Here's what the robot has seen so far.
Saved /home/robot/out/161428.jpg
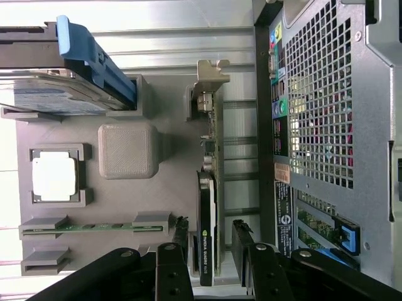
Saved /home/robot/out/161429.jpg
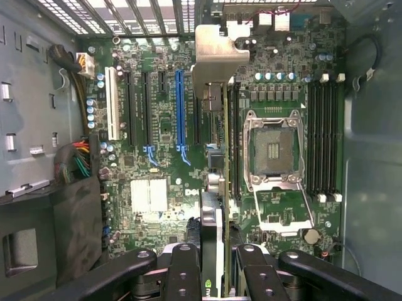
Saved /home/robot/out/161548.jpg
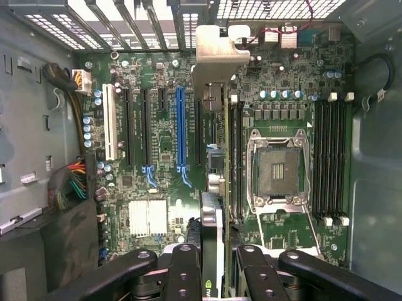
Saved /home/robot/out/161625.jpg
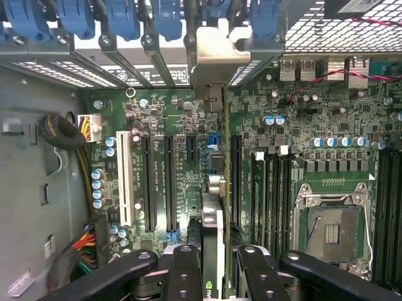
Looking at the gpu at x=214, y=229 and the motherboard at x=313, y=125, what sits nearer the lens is the gpu.
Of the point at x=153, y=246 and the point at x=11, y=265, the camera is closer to the point at x=11, y=265.
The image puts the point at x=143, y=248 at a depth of 24.0 centimeters.
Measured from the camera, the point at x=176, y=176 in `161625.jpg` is 23.3 centimeters away.
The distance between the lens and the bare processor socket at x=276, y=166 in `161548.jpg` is 29.9 centimeters.
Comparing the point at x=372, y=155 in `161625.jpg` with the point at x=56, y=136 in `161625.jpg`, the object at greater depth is the point at x=372, y=155 in `161625.jpg`.
